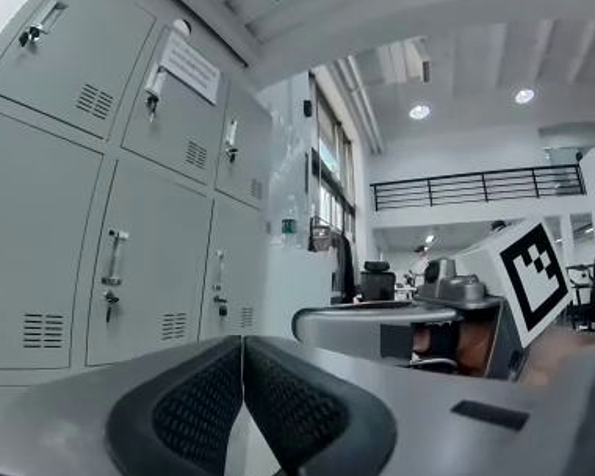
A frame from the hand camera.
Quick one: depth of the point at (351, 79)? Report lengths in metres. Approx. 4.725 m.
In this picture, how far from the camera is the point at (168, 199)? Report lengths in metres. Approx. 0.487 m.
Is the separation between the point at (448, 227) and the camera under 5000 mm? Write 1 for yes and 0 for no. 0
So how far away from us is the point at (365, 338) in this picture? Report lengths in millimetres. Approx. 146 mm.
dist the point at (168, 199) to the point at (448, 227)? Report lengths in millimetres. Approx. 7443 mm.
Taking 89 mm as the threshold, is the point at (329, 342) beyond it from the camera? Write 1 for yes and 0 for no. 1
